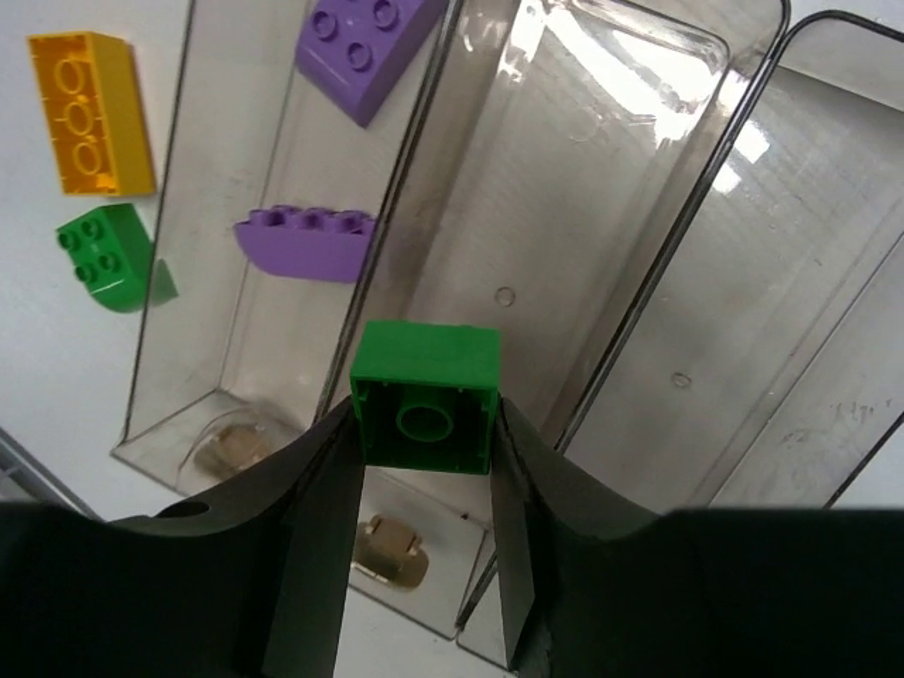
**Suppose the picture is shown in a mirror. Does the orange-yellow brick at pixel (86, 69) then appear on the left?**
no

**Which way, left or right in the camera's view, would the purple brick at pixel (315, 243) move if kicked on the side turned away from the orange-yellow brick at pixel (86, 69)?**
left

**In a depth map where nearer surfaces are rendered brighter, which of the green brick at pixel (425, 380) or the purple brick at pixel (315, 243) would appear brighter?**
the green brick

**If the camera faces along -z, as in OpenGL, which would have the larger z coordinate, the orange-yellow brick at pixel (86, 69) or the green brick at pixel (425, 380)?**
the green brick

